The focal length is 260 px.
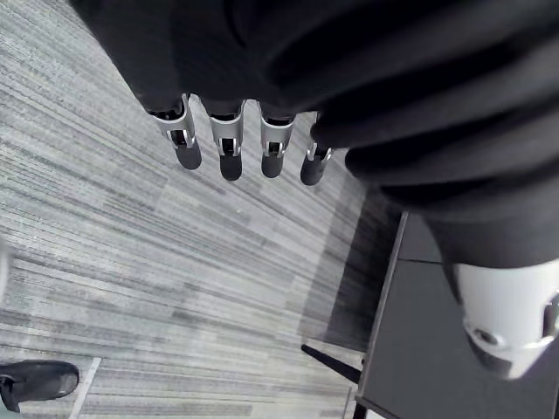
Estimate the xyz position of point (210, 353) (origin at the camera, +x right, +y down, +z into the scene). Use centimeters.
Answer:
(-18.4, 33.0, 64.5)

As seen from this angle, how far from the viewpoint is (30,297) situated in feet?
1.447

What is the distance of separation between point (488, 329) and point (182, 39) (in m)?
0.180

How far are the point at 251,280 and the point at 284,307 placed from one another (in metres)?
0.151

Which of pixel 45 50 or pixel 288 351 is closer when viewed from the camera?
pixel 45 50

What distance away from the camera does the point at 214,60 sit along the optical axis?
70 millimetres

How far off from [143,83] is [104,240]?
0.528 meters

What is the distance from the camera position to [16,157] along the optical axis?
428mm

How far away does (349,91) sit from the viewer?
7.3 centimetres

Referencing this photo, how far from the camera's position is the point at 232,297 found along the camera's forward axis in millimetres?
680

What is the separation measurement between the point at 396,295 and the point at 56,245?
0.749 m

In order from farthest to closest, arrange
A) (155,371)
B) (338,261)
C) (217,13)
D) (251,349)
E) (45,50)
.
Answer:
(338,261) → (251,349) → (155,371) → (45,50) → (217,13)

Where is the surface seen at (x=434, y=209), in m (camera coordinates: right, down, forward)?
(0.051, -0.003, 0.090)

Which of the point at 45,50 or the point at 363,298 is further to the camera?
the point at 363,298

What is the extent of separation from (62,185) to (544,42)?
0.610m

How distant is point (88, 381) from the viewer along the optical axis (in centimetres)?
49.3

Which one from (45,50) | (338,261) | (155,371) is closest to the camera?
(45,50)

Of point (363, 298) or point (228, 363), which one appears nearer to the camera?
point (228, 363)

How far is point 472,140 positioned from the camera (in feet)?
0.223

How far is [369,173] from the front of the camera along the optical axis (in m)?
0.094

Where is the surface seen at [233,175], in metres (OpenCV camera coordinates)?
(-0.035, -0.029, 0.178)

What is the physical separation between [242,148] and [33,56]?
1.368 feet

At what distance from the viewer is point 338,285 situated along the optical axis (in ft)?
3.063
